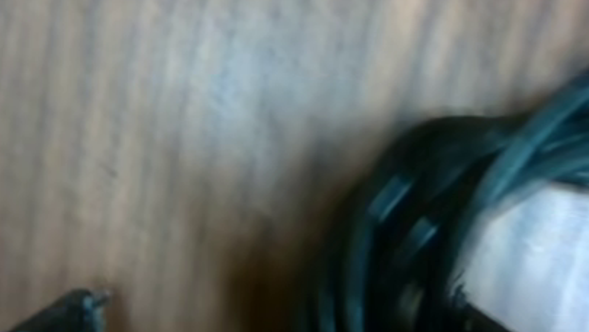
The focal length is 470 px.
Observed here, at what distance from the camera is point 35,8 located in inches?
4.03

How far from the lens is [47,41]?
10.2 centimetres

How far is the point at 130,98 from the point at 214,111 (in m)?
0.02

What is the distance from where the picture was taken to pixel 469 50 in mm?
100

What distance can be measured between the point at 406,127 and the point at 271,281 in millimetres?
44

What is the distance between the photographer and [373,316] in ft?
0.31

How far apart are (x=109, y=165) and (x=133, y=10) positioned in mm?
34

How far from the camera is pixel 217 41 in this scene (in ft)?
0.33

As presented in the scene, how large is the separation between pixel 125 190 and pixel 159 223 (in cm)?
1.0

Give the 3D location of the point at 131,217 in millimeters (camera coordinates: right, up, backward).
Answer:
(-36, -11, -102)

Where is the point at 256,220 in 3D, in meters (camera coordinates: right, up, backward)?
(-0.008, -0.012, -0.102)

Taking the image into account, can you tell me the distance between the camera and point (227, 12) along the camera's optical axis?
0.332 ft

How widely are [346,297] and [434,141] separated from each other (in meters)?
0.04

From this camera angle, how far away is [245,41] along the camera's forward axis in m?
0.10

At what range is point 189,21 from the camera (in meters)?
0.10

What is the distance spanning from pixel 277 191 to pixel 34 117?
0.06 m

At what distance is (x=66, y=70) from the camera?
102 millimetres

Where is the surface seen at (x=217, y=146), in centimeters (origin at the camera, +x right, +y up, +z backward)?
(-1.7, 0.4, -10.2)
